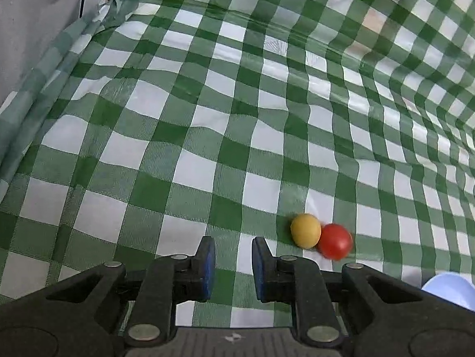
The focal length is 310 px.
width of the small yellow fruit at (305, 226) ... 0.03 m
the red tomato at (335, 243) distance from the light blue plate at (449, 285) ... 0.16 m
